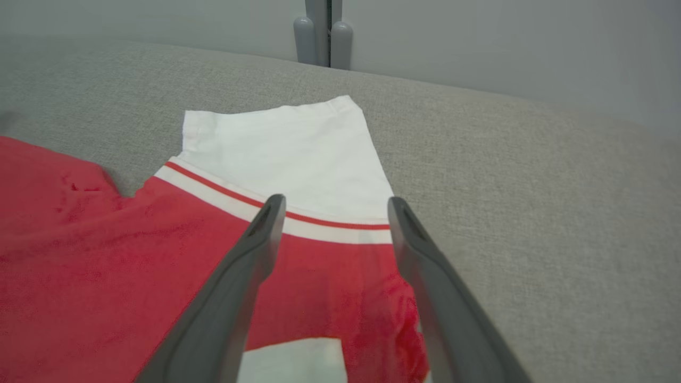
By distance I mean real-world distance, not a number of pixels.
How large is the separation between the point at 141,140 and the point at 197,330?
0.181 meters

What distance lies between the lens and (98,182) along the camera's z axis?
0.534ft

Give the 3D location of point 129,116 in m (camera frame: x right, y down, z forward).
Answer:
(-0.161, -0.055, 0.195)

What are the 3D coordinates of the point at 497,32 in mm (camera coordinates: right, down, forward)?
(249, -245, 399)

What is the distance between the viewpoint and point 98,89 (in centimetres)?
21.1

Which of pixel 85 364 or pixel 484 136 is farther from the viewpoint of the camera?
pixel 484 136

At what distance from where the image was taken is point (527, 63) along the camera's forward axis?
431 mm

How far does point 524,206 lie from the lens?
6.78 inches

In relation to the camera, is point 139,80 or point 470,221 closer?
point 470,221

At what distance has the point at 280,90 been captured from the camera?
0.216 meters

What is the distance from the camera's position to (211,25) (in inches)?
19.63

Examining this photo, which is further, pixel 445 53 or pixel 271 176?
pixel 445 53

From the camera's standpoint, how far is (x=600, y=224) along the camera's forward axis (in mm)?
169

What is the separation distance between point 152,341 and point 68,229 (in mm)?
88

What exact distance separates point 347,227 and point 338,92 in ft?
0.396

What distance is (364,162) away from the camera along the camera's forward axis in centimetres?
18.0

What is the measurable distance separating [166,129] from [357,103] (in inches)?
5.76

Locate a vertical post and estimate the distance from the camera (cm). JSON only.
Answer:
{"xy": [322, 32], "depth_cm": 47.8}
